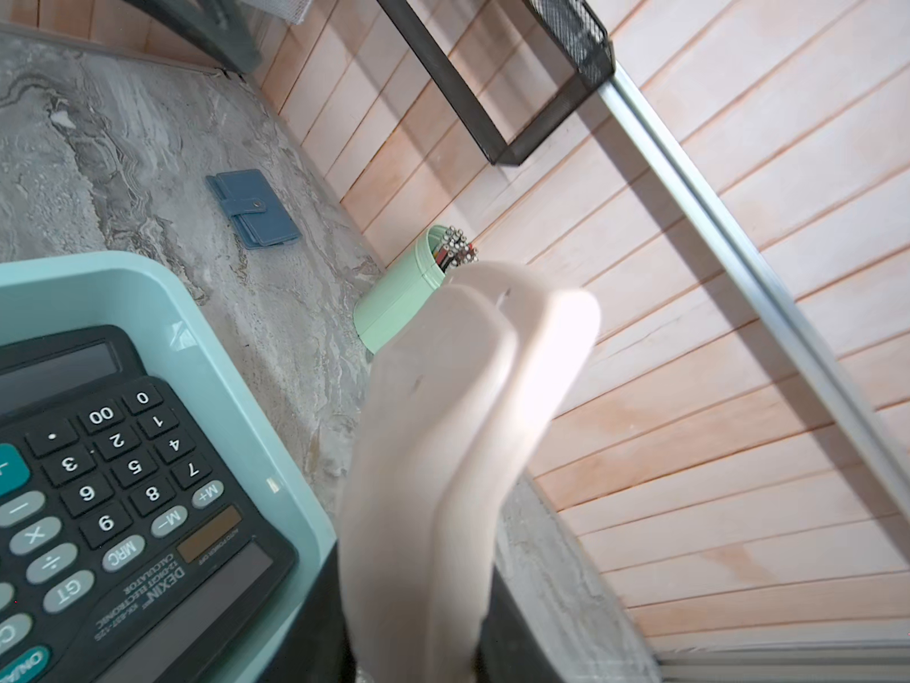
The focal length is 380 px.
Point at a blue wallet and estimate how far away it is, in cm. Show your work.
Pixel: (264, 226)
Edges: (232, 172), (275, 244)
Apparent span = √((275 - 232)² + (244 - 172)²) = 84 px
True span ≈ 10.8 cm
Depth = focal length × true span / apparent span = 380 × 10.8 / 84 = 48.9 cm
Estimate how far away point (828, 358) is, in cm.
40.0
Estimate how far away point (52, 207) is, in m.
0.350
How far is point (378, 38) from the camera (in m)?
0.584
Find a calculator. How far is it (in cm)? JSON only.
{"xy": [86, 556], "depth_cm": 17.6}
